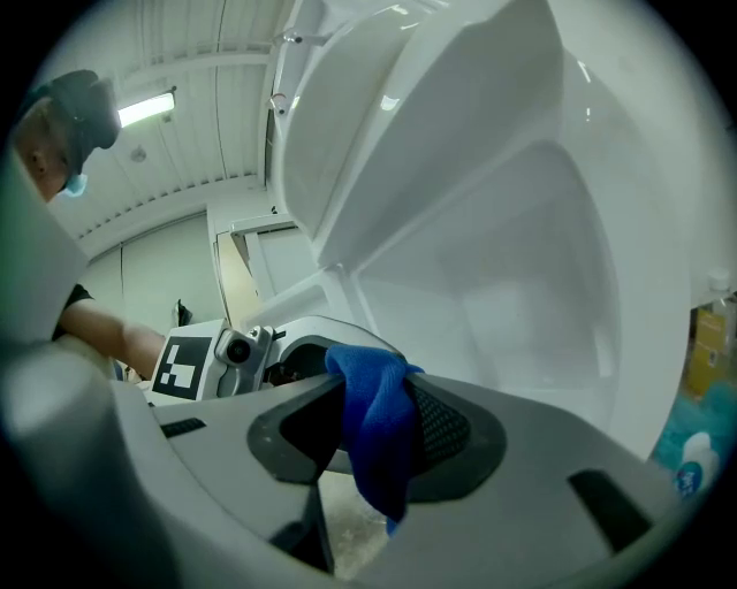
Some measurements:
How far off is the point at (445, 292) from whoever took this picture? 28.8 centimeters.
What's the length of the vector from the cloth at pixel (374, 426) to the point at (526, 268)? 25.2 centimeters.
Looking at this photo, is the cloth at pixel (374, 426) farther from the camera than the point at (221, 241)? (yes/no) No.
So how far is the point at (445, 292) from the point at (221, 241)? 277.0 centimeters.
